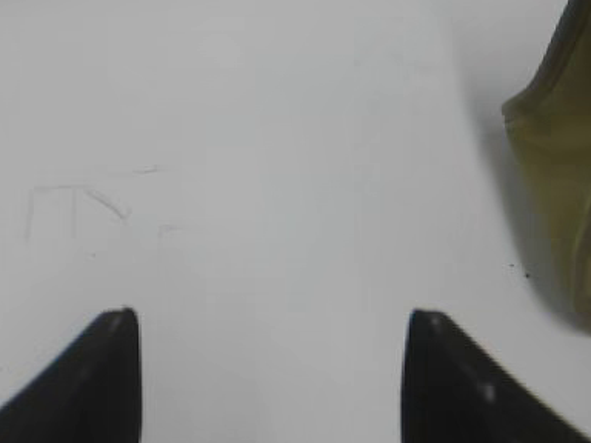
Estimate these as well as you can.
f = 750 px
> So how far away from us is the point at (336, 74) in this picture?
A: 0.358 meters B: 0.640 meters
A
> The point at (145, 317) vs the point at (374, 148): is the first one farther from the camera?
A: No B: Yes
A
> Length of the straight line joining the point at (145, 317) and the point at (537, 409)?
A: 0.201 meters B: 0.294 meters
A
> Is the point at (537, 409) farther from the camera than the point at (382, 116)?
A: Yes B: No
B
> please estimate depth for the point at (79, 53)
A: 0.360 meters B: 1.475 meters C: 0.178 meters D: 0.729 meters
A
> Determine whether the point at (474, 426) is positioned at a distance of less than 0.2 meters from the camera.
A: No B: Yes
B
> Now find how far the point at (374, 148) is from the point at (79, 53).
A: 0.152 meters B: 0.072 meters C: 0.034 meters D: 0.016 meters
A
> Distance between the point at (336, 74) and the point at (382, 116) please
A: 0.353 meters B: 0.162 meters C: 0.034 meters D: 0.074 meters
C
